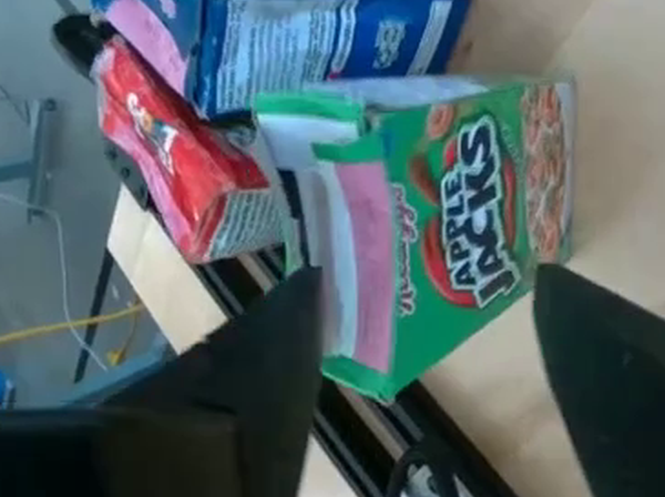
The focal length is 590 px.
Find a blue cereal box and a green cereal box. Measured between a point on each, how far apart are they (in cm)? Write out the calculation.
Blue cereal box: at (259, 6), depth ≈ 17.1 cm
Green cereal box: at (449, 128), depth ≈ 14.0 cm
Offset in the image plane ≈ 6.4 cm
Depth offset = 17.1 − 14.0 = 3.1 cm
Distance = √(offset in the image plane² + depth offset²) = √(6.4² + 3.1²) = 7.1 cm
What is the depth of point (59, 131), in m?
2.586
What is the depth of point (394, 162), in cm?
12.6
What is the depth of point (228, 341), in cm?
7.4
